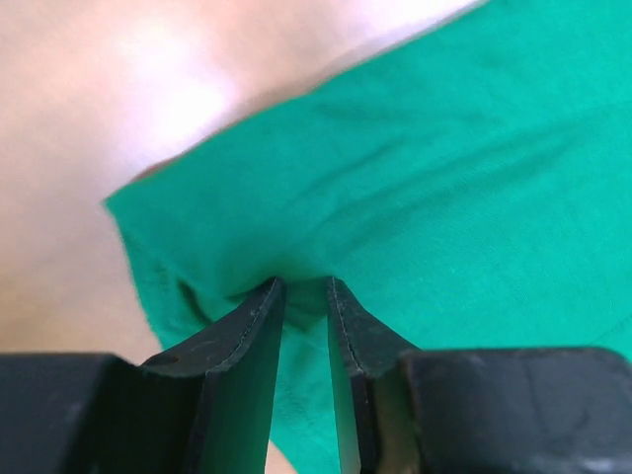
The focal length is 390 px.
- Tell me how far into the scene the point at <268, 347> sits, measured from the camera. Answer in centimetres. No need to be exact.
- 12 cm
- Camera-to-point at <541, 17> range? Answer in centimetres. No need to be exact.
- 12 cm
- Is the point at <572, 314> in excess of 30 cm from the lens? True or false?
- false
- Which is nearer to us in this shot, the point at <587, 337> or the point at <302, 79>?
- the point at <302, 79>
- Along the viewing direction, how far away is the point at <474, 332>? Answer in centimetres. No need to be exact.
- 16 cm
